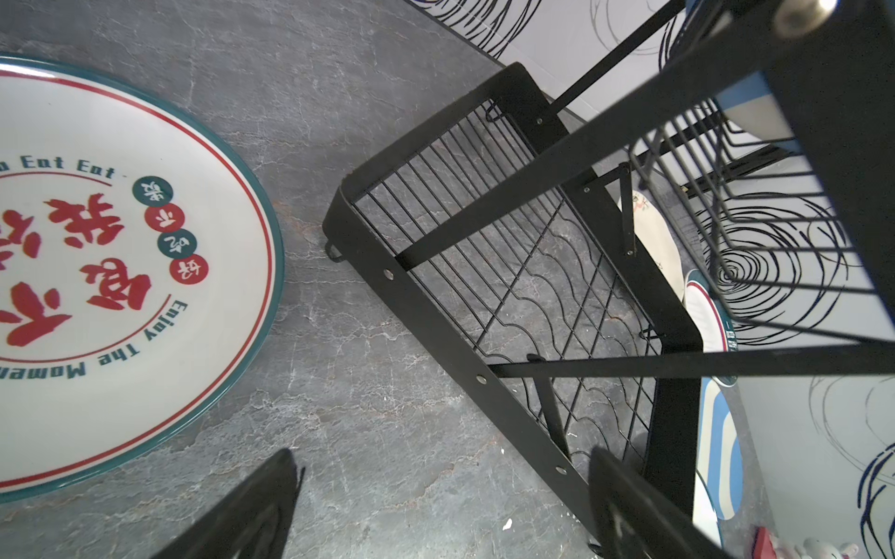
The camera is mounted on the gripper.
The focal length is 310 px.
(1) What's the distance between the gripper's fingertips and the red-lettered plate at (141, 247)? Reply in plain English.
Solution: I'd put it at 20.7 centimeters.
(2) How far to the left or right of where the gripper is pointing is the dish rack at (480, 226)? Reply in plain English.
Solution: Roughly 1.7 centimeters to the right.
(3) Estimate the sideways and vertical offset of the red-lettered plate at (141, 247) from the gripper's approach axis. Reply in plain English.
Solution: Go 17.3 centimeters to the left and 2.4 centimeters up.
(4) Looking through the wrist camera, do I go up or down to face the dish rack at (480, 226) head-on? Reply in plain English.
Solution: It's up.
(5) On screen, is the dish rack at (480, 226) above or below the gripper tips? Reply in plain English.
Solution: In the photo, the dish rack at (480, 226) is above the gripper tips.
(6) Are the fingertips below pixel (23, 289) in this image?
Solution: Yes.
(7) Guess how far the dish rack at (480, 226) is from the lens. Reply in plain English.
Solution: 13.4 centimeters, roughly.
